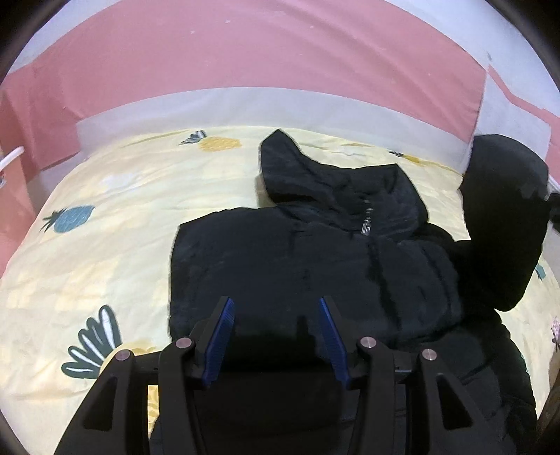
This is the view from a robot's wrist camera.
At which pixel can you see a yellow pineapple-print bedsheet, and how far away, in cm? (Use "None" if it's out of view.)
(121,245), 26.0 centimetres
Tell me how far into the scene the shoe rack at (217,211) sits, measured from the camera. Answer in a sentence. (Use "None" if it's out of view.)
None
Point to the black puffy jacket, then give the depth in cm. (Use "None" if it's out of view.)
(315,251), 22.1 centimetres
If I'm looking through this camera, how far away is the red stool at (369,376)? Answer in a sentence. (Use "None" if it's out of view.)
None
